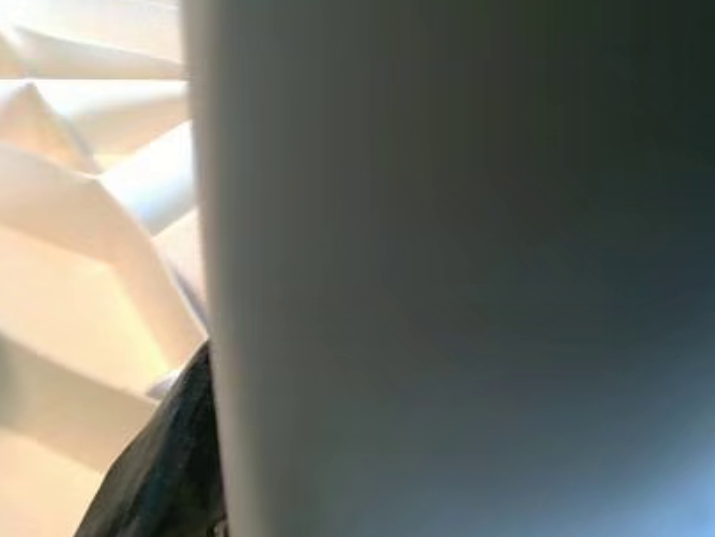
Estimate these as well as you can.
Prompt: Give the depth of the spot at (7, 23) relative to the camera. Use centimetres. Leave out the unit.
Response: 31

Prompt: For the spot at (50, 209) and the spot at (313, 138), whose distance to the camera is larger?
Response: spot at (50, 209)

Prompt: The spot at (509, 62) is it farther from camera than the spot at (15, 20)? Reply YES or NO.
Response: NO.

